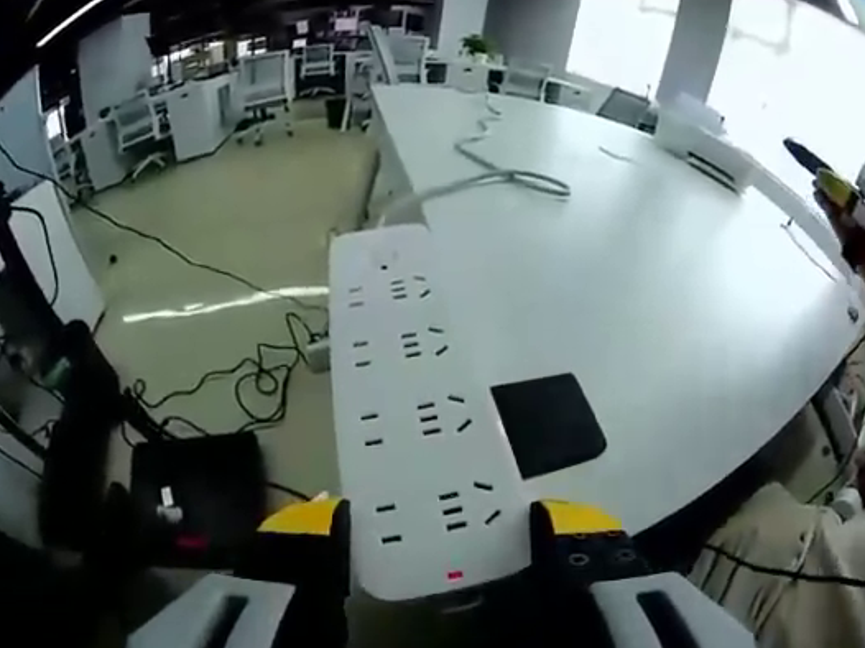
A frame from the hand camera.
> check: width of the long white power strip near column 431, row 479 < 4.7 inches?
Yes.
> What is the distance between the camera and the long white power strip near column 431, row 479? A rough figure will do.
About 5 inches.
